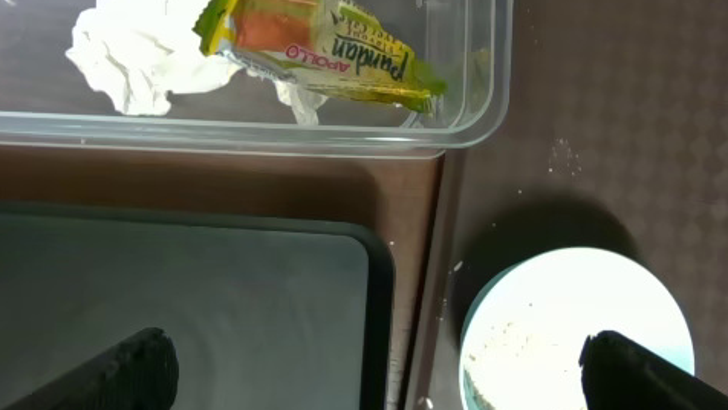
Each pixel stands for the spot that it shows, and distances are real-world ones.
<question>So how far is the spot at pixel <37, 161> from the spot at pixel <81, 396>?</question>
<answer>26cm.</answer>
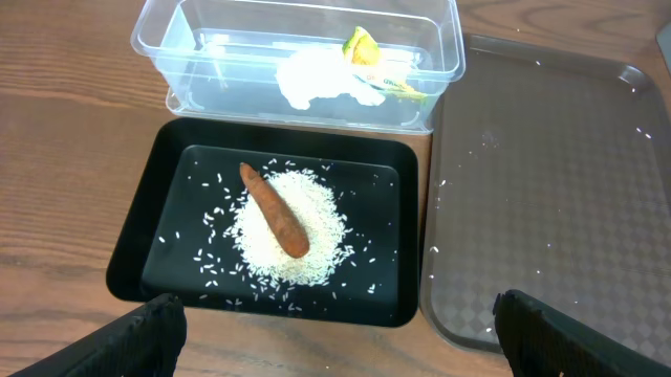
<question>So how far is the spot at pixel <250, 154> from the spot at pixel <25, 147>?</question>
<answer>26cm.</answer>
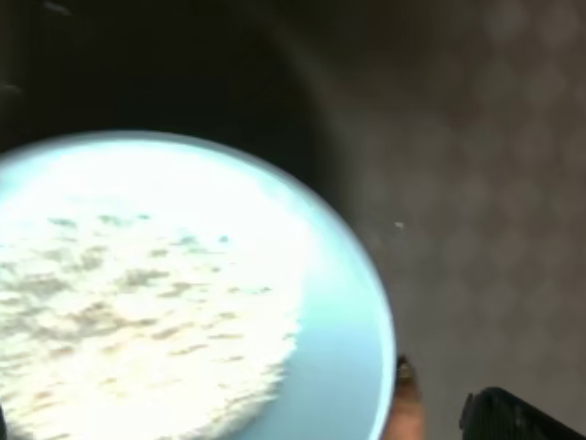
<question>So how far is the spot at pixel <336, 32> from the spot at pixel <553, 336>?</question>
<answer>13cm.</answer>
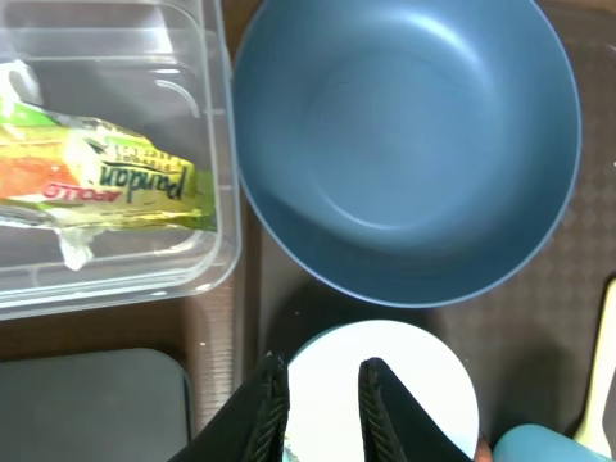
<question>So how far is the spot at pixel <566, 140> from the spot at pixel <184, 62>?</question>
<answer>23cm.</answer>
